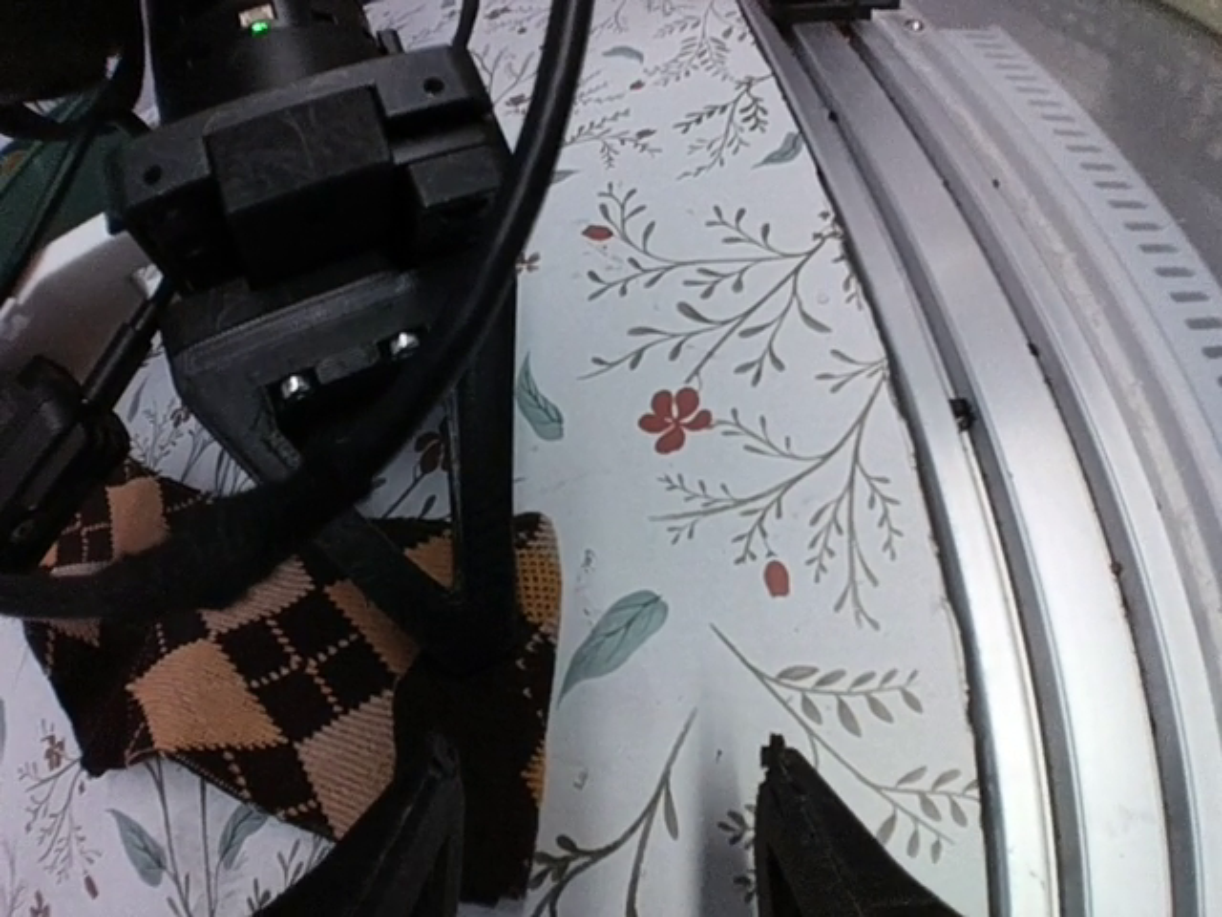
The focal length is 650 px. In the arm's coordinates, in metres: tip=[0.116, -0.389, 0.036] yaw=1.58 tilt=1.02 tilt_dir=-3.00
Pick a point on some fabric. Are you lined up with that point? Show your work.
Fabric: pixel (264, 692)
Where the gripper would land, going straight down: (639, 786)
Error right in the image ≈ -0.090 m
Error up in the image ≈ 0.017 m
Image right, in the arm's axes = (cos(yaw), sin(yaw)) = (cos(1.58), sin(1.58)) = (-0.009, 1.000)
Image up, in the arm's axes = (-sin(yaw), cos(yaw)) = (-1.000, -0.009)
Move = error right × image right + error up × image up = -0.090 × (-0.009, 1.000) + 0.017 × (-1.000, -0.009) = (-0.016, -0.090) m
Target = tip + move = (0.116, -0.389) + (-0.016, -0.090) = (0.100, -0.479) m
Distance to move = √((-0.016)² + (-0.090)²) = 0.091 m
Lined up (within 0.02 m)? 0.091 ≥ 0.02, so no
